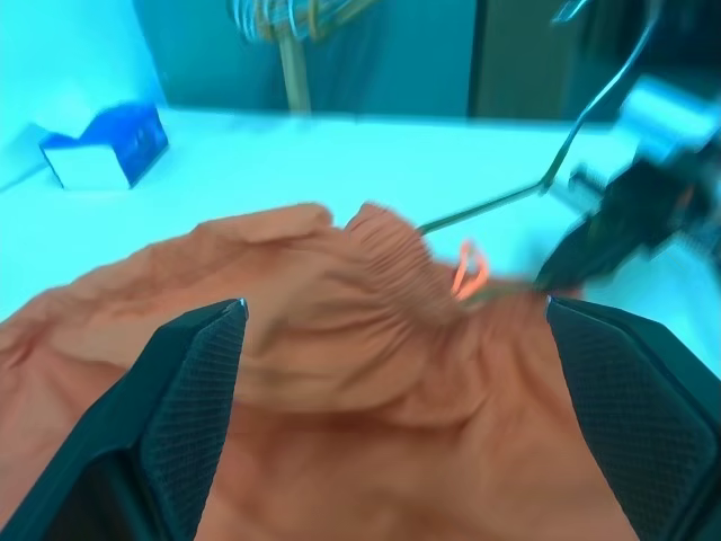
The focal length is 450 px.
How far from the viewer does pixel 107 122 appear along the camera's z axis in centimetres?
57.5

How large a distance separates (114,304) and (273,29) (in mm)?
505

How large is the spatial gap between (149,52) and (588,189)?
2.685 feet

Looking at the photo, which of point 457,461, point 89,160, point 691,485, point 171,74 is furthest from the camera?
point 171,74

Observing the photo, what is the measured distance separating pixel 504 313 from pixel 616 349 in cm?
21.7

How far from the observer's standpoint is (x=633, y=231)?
266mm

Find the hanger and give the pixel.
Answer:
[586, 114]

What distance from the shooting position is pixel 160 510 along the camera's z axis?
0.202 ft

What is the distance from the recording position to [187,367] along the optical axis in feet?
0.229

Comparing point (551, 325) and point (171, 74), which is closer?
point (551, 325)

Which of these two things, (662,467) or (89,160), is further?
(89,160)

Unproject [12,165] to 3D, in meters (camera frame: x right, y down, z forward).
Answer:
(-0.478, -0.146, 0.603)

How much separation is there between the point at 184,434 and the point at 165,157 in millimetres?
631

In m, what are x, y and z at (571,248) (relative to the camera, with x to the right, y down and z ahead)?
(0.139, -0.015, 0.292)

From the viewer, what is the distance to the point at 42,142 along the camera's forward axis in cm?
56.2

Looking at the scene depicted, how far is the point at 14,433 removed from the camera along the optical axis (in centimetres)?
24.4

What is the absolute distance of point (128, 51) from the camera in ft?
2.521

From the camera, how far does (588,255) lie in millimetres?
283
